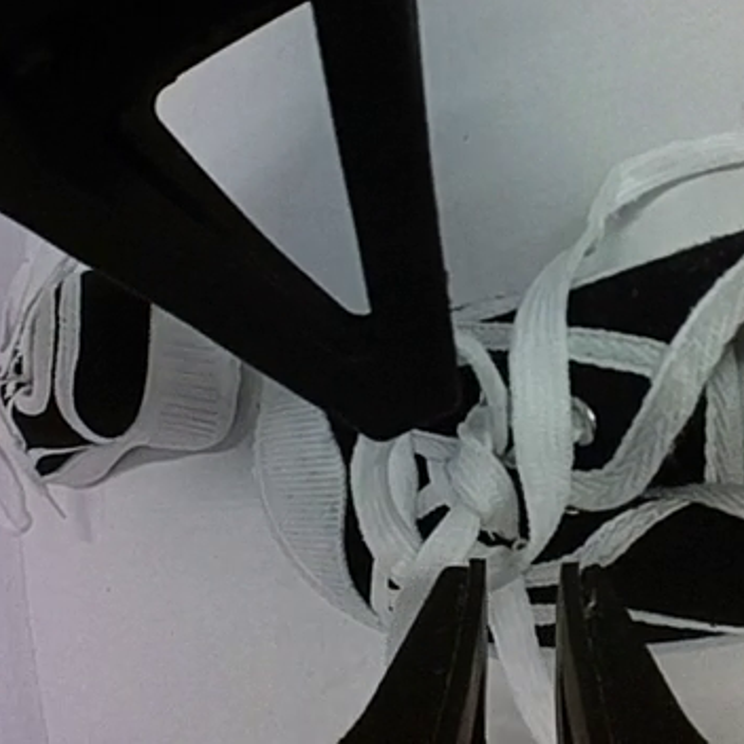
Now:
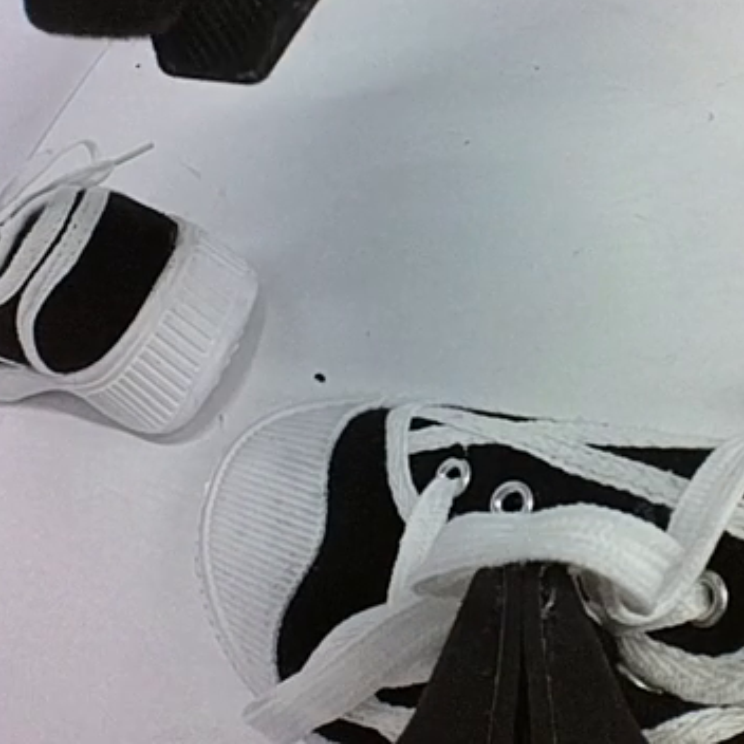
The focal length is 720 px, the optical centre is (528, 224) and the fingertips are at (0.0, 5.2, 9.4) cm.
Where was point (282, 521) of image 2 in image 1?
[312, 472]
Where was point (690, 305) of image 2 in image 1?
[570, 143]
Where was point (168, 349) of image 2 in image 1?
[183, 375]
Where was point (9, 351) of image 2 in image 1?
[72, 441]
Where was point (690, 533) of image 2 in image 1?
[541, 374]
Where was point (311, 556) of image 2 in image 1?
[343, 491]
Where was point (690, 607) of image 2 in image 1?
[570, 432]
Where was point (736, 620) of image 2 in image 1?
[604, 432]
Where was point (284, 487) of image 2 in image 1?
[302, 445]
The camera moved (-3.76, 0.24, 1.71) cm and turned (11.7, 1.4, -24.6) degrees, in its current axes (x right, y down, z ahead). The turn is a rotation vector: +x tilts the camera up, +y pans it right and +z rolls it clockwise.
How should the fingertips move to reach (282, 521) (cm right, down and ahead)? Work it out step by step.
Match in image 1: (312, 472)
Lens distortion: noticeable, but triangulation still works here
Corrected for the turn = (312, 472) rotated by (-11.7, -1.4, 24.6) degrees = (150, 517)
Shift in x = 150 - 282 = -132 px
Pixels from centre = 150 - 528 = -378 px
Depth = (focal length * move right - pixels from centre * move ahead) / shift = (720 * (-3.76) - (-378) * 1.71) / (-132) = (-2707.2 - (-646.38)) / (-132) = -2060.82 / (-132) = 15.6 cm
Right of the camera ~ -5.9 cm
Down from the camera ~ 7.1 cm
Offset = (right, down, depth) - fingertips = (-5.9, 7.1, 15.6) - (0.0, 5.2, 9.4) = (-5.9, 1.9, 6.2) cm
Between the fingers? no
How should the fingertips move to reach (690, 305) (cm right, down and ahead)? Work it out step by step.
Match in image 1: (570, 143)
Lens distortion: small
Corrected for the turn = (570, 143) rotated by (-11.7, -1.4, 24.6) degrees = (552, 307)
Shift in x = 552 - 690 = -138 px
Pixels from centre = 552 - 528 = 24 px
Depth = (focal length * move right - pixels from centre * move ahead) / shift = (720 * (-3.76) - 24 * 1.71) / (-138) = (-2707.2 - 41.04) / (-138) = -2748.24 / (-138) = 19.9 cm
Right of the camera = (x - centre x) * depth / focal length = (690 - 528) * 19.9 / 720 = 4.5 cm
Down from the camera = (y - centre y) * depth / focal length = (305 - 224) * 19.9 / 720 = 2.2 cm
Offset = (right, down, depth) - fingertips = (4.5, 2.2, 19.9) - (0.0, 5.2, 9.4) = (4.5, -3.0, 10.5) cm
Between the fingers? no
